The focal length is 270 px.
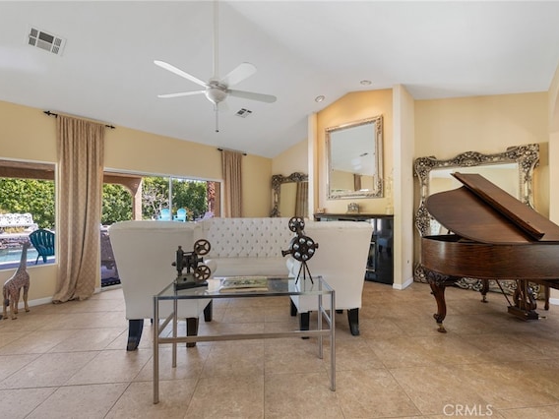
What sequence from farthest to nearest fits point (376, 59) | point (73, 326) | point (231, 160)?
point (231, 160), point (376, 59), point (73, 326)

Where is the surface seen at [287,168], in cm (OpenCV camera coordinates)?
(23, -109, 706)

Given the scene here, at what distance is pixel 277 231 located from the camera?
15.2ft

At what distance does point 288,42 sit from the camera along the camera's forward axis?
3.52 meters

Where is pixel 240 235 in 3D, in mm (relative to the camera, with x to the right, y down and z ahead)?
(-664, 451, 4620)

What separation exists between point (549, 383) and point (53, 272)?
566 centimetres

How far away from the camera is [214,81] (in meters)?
2.66

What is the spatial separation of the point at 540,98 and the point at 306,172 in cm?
437

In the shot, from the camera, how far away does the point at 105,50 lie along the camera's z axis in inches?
126

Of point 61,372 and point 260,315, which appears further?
point 260,315

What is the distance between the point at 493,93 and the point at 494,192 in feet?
8.36

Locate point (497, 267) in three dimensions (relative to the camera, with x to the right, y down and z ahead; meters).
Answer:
(1.79, 0.47, 2.11)

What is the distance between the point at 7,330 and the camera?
9.77 feet

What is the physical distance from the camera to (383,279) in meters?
4.45

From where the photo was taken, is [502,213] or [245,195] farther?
[245,195]

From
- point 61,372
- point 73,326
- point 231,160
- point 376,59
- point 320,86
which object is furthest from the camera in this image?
point 231,160

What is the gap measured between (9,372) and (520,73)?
640cm

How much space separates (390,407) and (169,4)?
4.07 metres

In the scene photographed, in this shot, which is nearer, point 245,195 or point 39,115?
point 39,115

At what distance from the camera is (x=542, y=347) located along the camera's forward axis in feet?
7.68

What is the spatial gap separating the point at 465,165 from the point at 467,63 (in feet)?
5.10

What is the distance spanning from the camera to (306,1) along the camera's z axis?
9.17 feet

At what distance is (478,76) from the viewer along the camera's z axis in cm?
367
